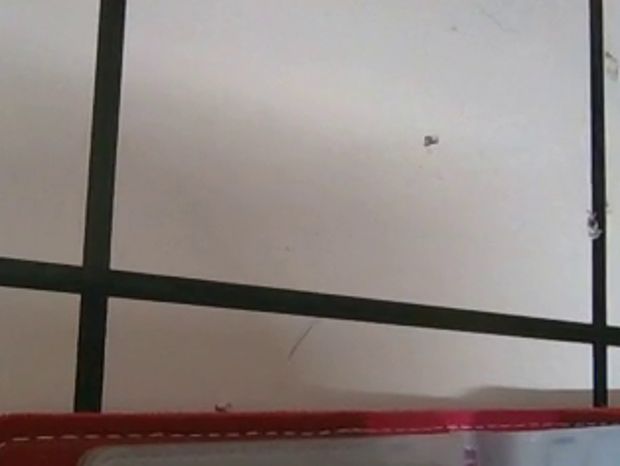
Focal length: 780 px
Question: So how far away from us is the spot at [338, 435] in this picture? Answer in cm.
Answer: 11.8 cm.

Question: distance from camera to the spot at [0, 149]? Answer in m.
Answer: 0.106 m.

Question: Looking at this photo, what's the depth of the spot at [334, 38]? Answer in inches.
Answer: 5.4 in.

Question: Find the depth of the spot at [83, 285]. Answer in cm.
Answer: 10.8 cm.

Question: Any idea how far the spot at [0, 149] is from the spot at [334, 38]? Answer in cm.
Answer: 6.0 cm.

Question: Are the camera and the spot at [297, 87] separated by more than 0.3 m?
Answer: No.

